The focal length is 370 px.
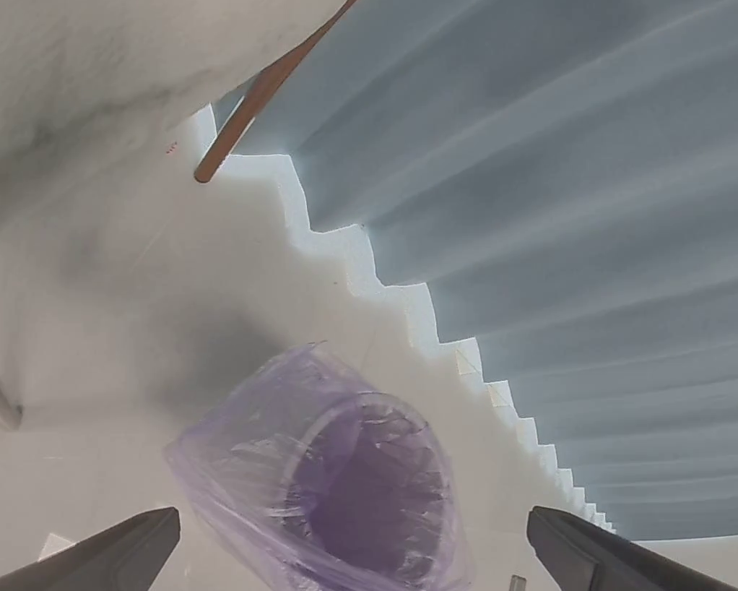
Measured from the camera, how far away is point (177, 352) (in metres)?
0.45

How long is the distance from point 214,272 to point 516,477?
0.99 m

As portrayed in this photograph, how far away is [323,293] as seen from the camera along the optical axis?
66.5 cm

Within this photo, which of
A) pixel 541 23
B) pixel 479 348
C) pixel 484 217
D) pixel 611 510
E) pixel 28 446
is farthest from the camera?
pixel 611 510

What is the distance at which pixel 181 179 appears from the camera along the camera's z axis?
52.2 cm

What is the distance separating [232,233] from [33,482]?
1.424ft

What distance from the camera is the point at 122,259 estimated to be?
0.43 m

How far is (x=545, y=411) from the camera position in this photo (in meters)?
0.96

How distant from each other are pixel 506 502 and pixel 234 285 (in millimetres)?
914

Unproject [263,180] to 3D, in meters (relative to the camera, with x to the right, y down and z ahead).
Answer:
(-0.184, -0.206, 0.638)

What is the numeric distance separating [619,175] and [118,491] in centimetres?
73.4

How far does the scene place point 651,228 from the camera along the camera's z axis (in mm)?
524

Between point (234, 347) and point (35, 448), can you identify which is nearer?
point (35, 448)

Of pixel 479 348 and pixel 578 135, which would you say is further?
pixel 479 348

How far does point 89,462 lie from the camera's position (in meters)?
0.33

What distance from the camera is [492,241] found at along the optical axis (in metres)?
0.56

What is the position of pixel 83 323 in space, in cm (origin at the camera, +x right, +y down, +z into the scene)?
(-33.9, 2.7, 37.3)

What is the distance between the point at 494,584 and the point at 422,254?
0.87m

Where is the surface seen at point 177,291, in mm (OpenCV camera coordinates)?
(-260, -9, 473)

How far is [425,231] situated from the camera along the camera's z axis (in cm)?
64.7

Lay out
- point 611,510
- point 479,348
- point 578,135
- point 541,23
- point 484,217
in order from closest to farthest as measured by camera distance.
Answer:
point 541,23 < point 578,135 < point 484,217 < point 479,348 < point 611,510

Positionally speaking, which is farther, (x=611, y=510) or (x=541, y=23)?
(x=611, y=510)

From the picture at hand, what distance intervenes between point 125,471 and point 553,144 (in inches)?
27.69
